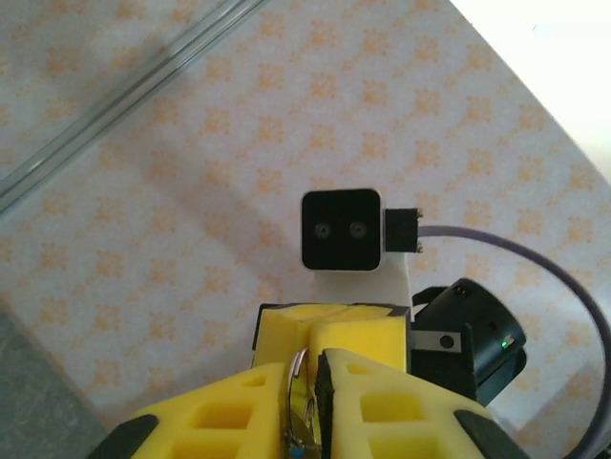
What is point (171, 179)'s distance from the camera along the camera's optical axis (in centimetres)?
65.9

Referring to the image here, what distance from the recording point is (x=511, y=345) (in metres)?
0.227

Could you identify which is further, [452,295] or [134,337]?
[134,337]

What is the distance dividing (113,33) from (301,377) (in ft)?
1.969

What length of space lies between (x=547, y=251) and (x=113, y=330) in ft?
2.577

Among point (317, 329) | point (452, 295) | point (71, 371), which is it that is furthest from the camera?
point (71, 371)

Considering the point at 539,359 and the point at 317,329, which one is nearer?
the point at 317,329

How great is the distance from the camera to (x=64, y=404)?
22.33 inches

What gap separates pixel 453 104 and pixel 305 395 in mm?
696

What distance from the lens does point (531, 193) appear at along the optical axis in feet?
2.206

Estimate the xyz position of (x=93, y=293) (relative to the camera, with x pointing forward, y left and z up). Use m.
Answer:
(0.650, 0.362, -0.109)

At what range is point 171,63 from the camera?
64.1cm

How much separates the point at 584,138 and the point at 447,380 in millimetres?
2463

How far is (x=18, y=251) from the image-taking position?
2.123ft

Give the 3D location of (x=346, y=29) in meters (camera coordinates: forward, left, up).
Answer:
(0.674, -0.082, 0.363)

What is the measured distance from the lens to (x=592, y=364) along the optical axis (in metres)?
0.676

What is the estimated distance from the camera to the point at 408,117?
0.673m
